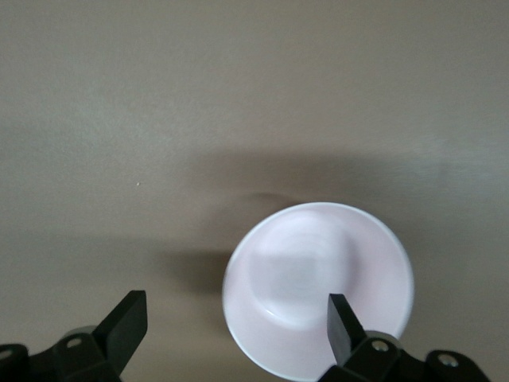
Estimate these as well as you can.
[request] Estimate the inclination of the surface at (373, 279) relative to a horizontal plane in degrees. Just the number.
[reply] 62
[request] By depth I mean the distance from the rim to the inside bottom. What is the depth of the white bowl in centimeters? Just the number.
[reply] 3.8
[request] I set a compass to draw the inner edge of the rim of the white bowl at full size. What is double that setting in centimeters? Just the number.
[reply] 11.7
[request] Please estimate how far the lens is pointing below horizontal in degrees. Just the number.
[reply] 83
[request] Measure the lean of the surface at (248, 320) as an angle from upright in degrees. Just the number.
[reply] 26
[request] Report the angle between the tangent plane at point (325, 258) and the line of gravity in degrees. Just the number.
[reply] 86
